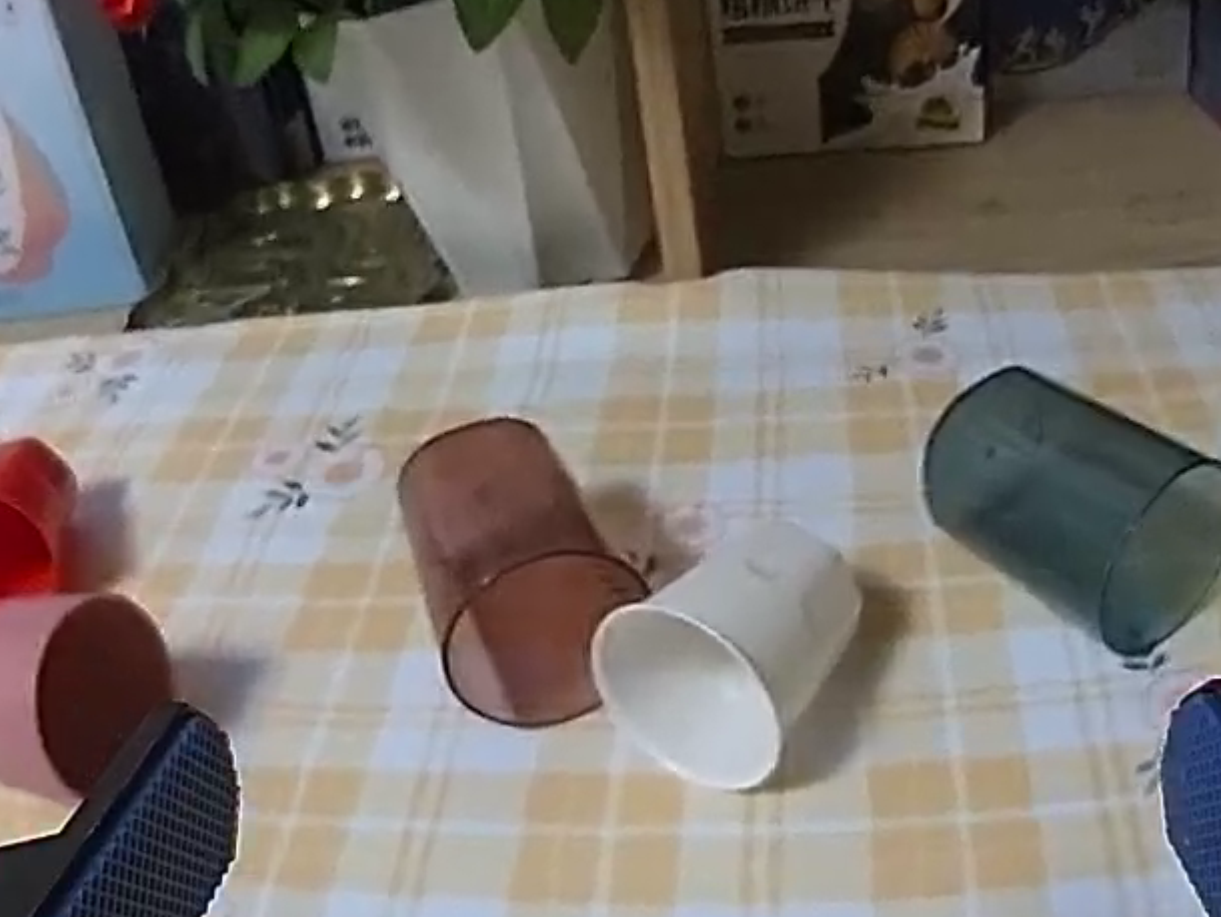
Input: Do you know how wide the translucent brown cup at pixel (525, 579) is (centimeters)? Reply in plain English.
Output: The translucent brown cup at pixel (525, 579) measures 5.9 centimeters across.
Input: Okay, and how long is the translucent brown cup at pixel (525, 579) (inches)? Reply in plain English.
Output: The object referred to as the translucent brown cup at pixel (525, 579) is roughly 4.2 inches long.
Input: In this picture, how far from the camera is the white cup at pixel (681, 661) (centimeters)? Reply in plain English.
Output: From the viewpoint of this photo, the white cup at pixel (681, 661) is 37.2 centimeters away.
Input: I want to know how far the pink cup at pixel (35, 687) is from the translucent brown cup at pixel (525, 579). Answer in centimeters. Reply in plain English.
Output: The direct distance between the pink cup at pixel (35, 687) and the translucent brown cup at pixel (525, 579) works out to 15.8 centimeters.
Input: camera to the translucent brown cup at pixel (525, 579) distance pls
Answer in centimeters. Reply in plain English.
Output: Measured from the camera, the translucent brown cup at pixel (525, 579) is 36.3 centimeters away.
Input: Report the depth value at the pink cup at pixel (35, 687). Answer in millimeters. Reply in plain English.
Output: The camera sees the pink cup at pixel (35, 687) at a depth of 333 millimeters.
